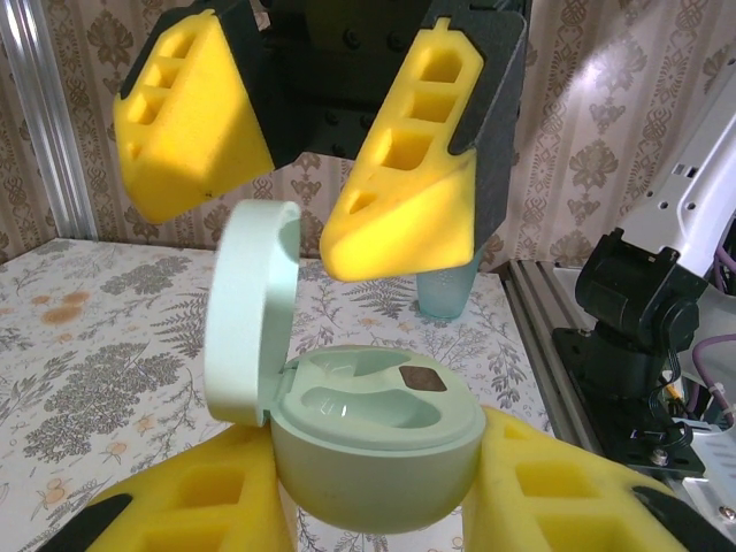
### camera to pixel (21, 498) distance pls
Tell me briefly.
Along the camera's viewing axis, pixel (21, 498) is 307 mm out.

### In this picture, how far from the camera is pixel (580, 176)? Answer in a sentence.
The distance between the camera and pixel (580, 176) comes out to 651 mm.

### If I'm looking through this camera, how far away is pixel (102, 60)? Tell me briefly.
The z-distance from the camera to pixel (102, 60) is 649 mm.

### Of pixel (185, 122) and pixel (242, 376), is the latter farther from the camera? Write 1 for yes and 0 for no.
0

